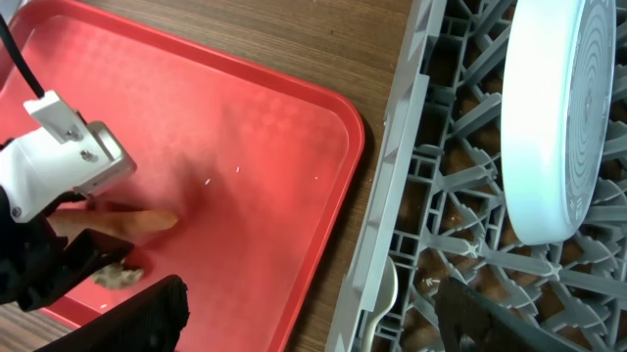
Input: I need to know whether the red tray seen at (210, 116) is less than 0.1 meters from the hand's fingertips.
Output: no
